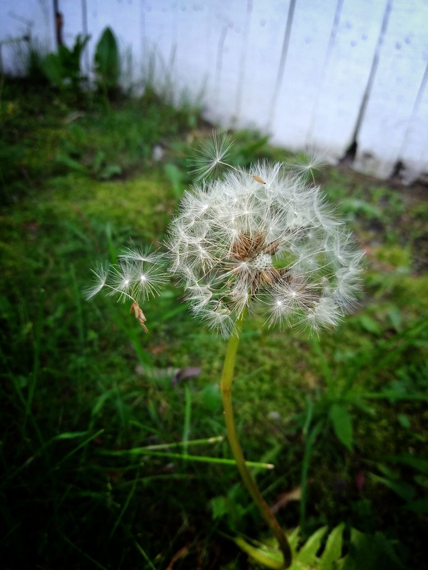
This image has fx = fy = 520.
How much distance separates the camera from the spot at 161,354?
Answer:
Close to 238 mm.
At what distance from the camera does the broad green leaf at pixel 342,424 appear?
Answer:
Around 207 mm.
How far off is the green grass blade at pixel 183,456 from whoever took this picture?
Answer:
Its depth is about 175 mm.
What distance is the spot at 271,463 from the camera at?
Answer:
Roughly 202 mm.
Depth check: which is nearer the camera, the spot at 0,279 or the spot at 426,448?
Answer:
The spot at 426,448, by the look of it.
Please compute the straight-line distance between the green grass blade at pixel 183,456 and the broad green leaf at pixel 342,424.
Answer:
The distance is about 69 mm.
How far do you reckon the spot at 271,463 is from the spot at 161,354?
Answer:
Around 70 mm.
Based on this photo, what's the distance between the spot at 0,279 and the spot at 426,448?
Answer:
About 205 mm.
